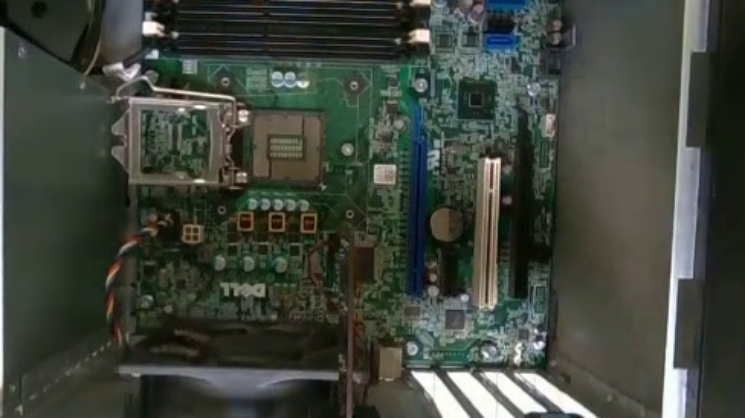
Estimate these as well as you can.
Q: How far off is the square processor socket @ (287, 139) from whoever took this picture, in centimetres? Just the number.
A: 34.9
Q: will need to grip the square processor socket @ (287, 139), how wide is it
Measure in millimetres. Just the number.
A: 40
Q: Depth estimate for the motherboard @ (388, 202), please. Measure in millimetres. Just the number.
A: 352
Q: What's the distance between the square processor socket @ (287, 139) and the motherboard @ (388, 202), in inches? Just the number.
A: 2.7
